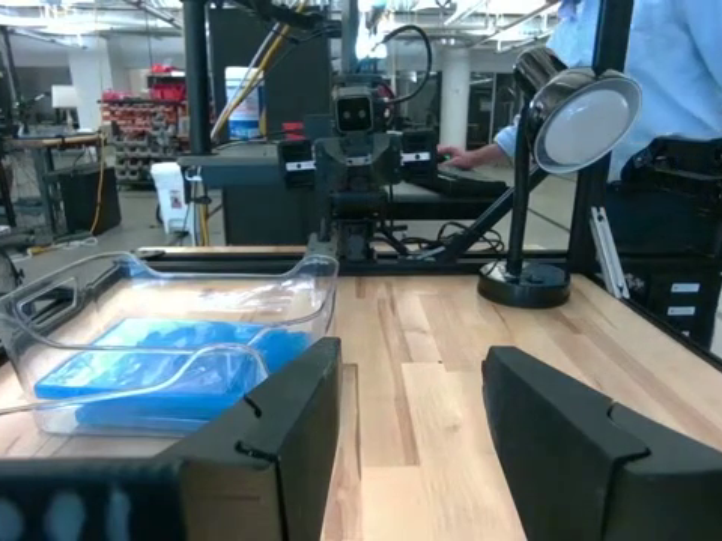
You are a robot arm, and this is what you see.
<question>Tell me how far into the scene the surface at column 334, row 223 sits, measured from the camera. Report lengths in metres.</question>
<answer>0.763 m</answer>
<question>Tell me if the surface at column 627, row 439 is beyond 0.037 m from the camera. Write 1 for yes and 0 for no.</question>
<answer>1</answer>
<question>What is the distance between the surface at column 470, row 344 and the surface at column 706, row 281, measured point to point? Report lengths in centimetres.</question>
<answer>48.3 cm</answer>
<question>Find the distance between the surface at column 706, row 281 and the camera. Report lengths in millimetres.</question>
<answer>767 mm</answer>
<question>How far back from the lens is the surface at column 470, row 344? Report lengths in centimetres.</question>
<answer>55.8 cm</answer>
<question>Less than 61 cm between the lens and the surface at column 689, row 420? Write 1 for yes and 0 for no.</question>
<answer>1</answer>
